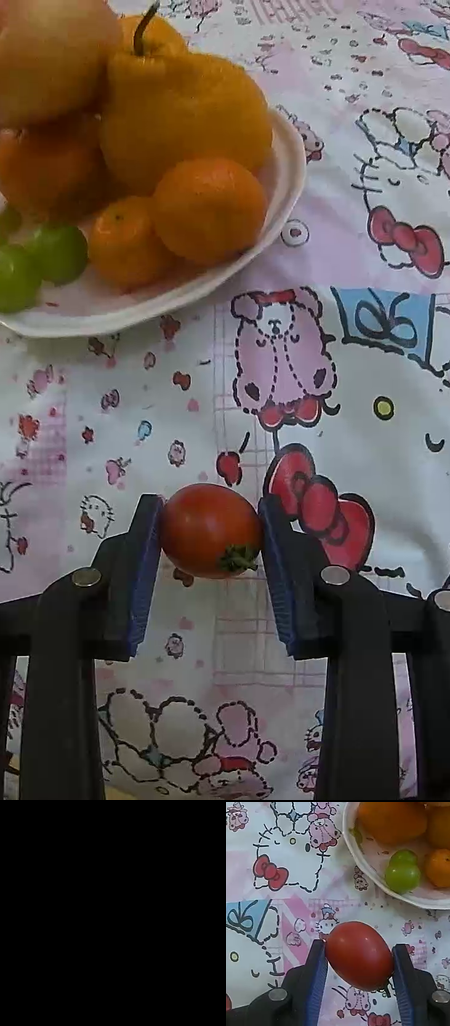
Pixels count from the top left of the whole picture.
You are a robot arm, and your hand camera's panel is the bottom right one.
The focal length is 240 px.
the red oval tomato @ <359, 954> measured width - 1.5 inches
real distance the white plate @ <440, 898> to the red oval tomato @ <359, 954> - 7.0 inches
